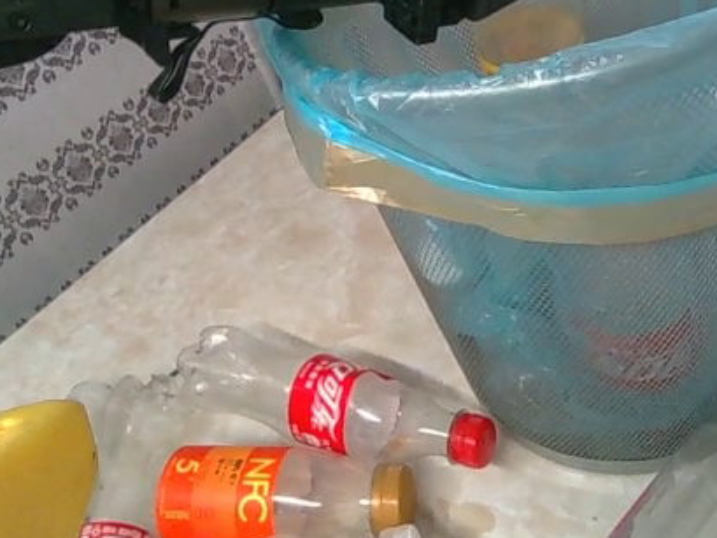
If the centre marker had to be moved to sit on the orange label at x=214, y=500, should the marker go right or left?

left

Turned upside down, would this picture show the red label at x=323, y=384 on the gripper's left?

no

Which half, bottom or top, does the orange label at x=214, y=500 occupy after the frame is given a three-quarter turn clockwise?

bottom

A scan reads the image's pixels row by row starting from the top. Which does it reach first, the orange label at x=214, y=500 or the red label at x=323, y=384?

the red label

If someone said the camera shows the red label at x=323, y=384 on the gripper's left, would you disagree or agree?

agree

